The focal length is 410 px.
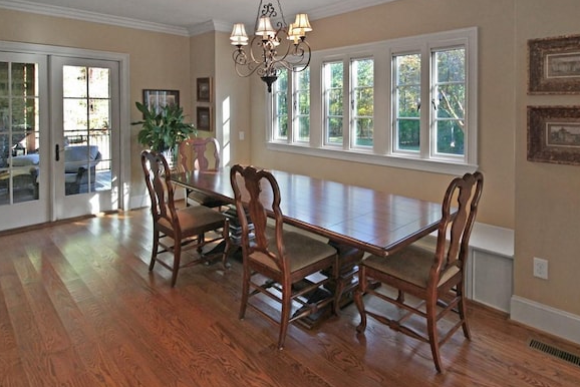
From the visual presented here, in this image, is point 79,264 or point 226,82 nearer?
point 79,264

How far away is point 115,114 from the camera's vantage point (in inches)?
217

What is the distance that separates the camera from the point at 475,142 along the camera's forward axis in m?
3.55

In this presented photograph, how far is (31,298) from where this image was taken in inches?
120

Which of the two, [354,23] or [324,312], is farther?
[354,23]

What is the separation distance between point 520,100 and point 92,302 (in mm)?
3241

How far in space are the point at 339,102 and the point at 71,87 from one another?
3.33m

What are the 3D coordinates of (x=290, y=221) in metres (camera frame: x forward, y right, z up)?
(2.50, 0.00, -0.17)

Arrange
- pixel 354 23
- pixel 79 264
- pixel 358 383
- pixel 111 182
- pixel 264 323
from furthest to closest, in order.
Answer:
pixel 111 182, pixel 354 23, pixel 79 264, pixel 264 323, pixel 358 383

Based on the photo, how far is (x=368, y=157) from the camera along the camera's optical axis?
177 inches

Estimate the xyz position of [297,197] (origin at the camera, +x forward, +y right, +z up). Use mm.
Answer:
(3090, 58, -26)

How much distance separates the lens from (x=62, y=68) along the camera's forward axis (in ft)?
16.3

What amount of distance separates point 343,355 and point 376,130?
2.66 meters

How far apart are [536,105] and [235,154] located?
4230mm

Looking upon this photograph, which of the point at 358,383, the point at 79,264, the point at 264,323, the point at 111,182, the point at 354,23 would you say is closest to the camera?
the point at 358,383

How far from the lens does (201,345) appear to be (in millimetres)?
2456

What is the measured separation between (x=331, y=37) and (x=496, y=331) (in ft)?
11.6

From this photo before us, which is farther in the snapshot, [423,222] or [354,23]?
[354,23]

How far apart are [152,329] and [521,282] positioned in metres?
2.42

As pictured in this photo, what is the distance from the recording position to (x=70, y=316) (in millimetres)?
2783

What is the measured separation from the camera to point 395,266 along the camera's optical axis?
235cm

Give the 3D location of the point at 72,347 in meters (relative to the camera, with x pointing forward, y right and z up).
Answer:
(2.43, -1.28, -0.91)

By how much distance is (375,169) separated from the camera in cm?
444
